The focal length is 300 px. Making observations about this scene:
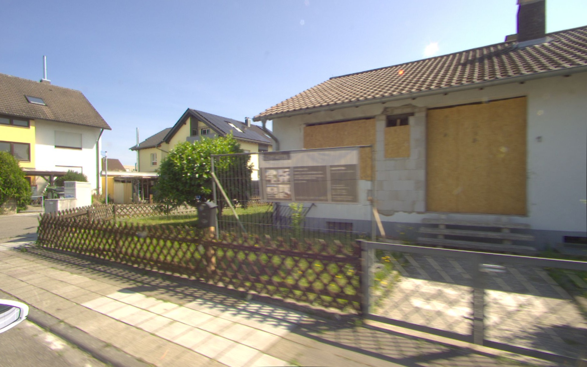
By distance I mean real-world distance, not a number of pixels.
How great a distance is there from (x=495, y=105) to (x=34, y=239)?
12.3 metres

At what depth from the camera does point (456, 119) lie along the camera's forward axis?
23.6ft

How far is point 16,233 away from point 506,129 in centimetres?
1456

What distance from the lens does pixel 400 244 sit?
6.74 metres

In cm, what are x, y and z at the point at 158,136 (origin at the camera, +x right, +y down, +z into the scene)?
(-2027, -759, 4495)

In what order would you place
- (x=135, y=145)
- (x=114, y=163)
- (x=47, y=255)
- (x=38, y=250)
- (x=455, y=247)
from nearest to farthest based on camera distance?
1. (x=455, y=247)
2. (x=47, y=255)
3. (x=38, y=250)
4. (x=135, y=145)
5. (x=114, y=163)

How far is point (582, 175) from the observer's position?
5.82 metres

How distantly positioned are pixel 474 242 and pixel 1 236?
44.0ft

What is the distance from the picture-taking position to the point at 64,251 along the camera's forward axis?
6726mm

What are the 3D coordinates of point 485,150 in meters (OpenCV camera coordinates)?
(4.39, -0.85, 6.89)

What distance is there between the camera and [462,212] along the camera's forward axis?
717 cm

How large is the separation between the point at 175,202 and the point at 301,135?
4022 mm

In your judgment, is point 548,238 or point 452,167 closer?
point 548,238

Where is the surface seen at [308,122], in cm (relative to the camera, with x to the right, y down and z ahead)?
(44, -192, 894)

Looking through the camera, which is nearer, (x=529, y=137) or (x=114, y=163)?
(x=529, y=137)

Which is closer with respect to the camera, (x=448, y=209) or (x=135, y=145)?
(x=448, y=209)

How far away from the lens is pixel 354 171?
4839 mm

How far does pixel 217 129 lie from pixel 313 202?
3136 cm

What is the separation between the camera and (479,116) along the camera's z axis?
6.94 metres

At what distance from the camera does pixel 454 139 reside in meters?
7.22

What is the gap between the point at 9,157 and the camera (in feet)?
56.4

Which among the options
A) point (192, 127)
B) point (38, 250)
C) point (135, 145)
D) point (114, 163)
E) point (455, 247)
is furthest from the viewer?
point (114, 163)

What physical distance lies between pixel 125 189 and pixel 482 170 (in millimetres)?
28628
